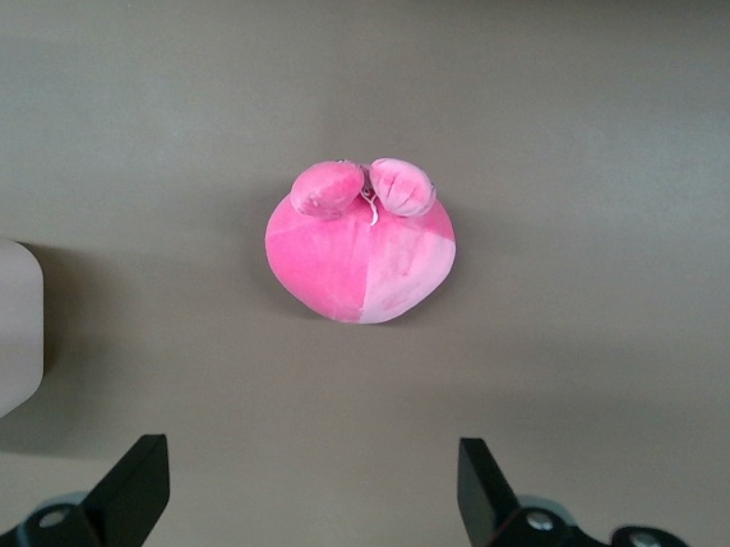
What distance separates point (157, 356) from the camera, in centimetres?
57.4 centimetres
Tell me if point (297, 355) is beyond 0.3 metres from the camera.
Yes
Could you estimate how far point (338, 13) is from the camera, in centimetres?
52.6 centimetres
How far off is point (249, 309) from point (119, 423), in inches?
8.5 inches
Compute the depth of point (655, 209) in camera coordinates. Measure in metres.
0.553 metres
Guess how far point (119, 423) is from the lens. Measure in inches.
23.0 inches
